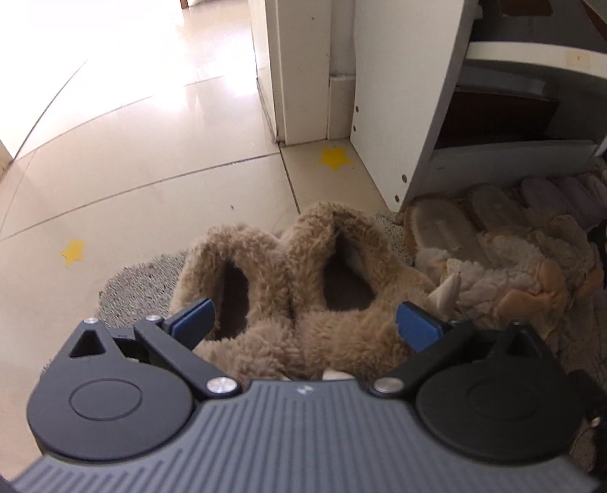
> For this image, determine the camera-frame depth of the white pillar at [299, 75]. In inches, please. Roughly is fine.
12 inches
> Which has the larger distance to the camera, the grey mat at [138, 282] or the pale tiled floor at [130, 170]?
the pale tiled floor
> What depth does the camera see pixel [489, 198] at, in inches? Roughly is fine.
11 inches
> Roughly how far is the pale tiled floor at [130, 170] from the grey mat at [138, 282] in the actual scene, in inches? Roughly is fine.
8 inches
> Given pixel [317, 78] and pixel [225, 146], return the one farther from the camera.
pixel [225, 146]
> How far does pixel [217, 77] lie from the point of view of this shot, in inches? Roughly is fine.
20 inches
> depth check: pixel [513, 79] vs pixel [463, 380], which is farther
pixel [513, 79]
